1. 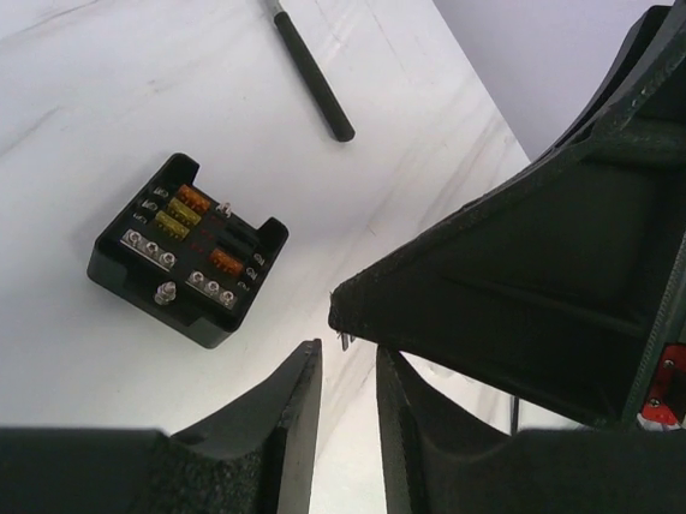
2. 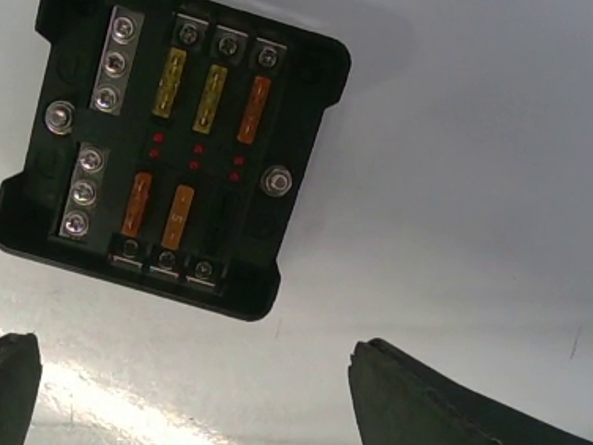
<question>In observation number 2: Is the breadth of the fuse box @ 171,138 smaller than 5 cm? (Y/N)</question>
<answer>N</answer>
